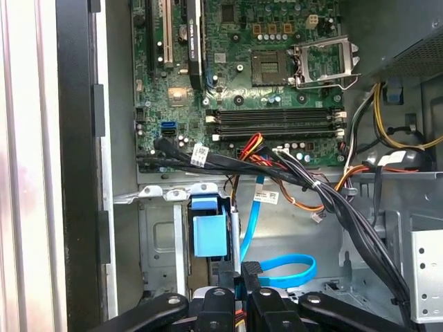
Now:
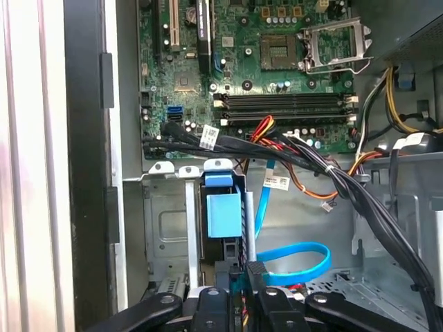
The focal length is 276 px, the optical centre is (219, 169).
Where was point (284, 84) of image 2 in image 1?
[274, 99]
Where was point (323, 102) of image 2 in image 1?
[313, 117]
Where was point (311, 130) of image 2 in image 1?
[301, 144]
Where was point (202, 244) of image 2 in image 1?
[189, 262]
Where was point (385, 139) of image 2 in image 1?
[374, 152]
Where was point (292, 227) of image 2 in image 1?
[282, 238]
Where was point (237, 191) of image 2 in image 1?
[222, 213]
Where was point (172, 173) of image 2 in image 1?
[160, 197]
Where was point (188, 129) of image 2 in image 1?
[181, 144]
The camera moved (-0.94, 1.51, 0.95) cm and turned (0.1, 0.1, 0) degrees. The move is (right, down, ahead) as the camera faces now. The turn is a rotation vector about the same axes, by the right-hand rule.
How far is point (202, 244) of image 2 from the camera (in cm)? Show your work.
Match in image 1: (189, 262)
Lens distortion: small
Corrected for the turn = (189, 262) rotated by (-0.1, -0.1, 0) degrees = (188, 263)
Parallax in y = 263 - 244 = 19 px
Pixels from centre = 263 - 169 = 94 px
Depth = (focal length * move down - pixels from centre * move ahead) / parallax = (276 * 1.51 - 94 * 0.95) / 19 = (416.76 - 89.3) / 19 = 327.46 / 19 = 17.2 cm
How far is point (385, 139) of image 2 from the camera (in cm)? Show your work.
Match in image 1: (374, 152)
Lens distortion: small
Corrected for the turn = (374, 152) rotated by (-0.1, -0.1, 0) degrees = (373, 152)
Parallax in y = 152 - 139 = 13 px
Pixels from centre = 152 - 169 = -17 px
Depth = (focal length * move down - pixels from centre * move ahead) / parallax = (276 * 1.51 - (-17) * 0.95) / 13 = (416.76 - (-16.15)) / 13 = 432.91 / 13 = 33.3 cm
